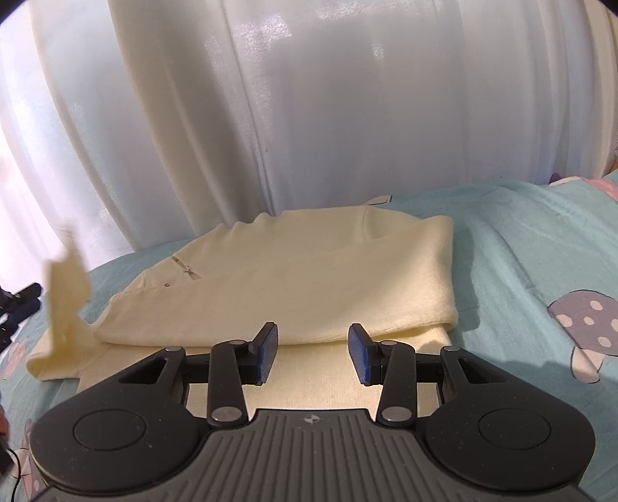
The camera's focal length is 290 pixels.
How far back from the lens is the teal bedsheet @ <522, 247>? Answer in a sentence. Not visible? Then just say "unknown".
That's 23.0 cm.
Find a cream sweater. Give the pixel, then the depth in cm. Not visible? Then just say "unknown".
<309, 278>, 27.9 cm
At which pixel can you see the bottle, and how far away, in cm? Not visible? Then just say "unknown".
unknown
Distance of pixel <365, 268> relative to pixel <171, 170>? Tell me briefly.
Estimated: 34.4 cm.
